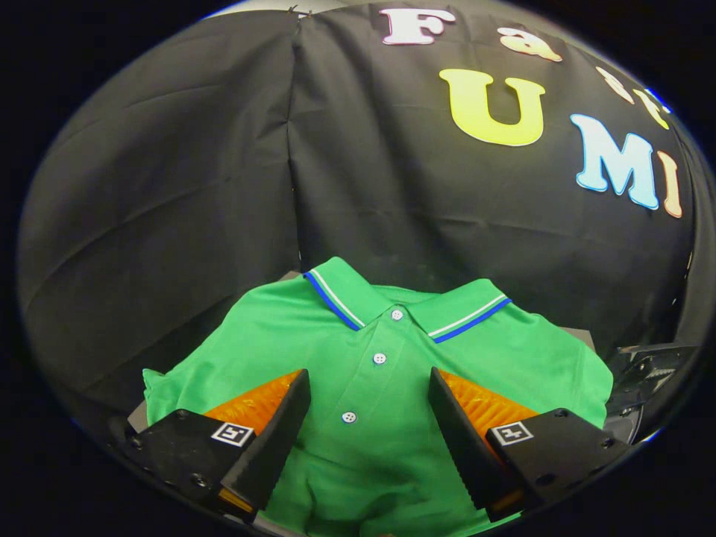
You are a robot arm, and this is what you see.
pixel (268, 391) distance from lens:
4 inches.
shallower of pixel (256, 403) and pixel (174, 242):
Pixel (256, 403).
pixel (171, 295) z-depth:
17 inches.
